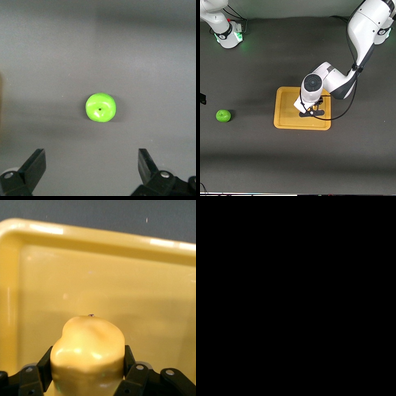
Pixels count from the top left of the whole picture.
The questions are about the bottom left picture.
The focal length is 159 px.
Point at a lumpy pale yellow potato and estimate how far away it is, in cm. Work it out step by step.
Pixel: (88, 353)
Endpoints: (50, 355), (124, 355)
Apparent size = 124 - 50 = 74 px
True size ≈ 6.0 cm
Depth = focal length * true size / apparent size = 159 * 6.0 / 74 = 12.9 cm
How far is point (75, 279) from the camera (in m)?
0.22
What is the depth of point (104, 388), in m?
0.12
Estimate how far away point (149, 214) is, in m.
0.21
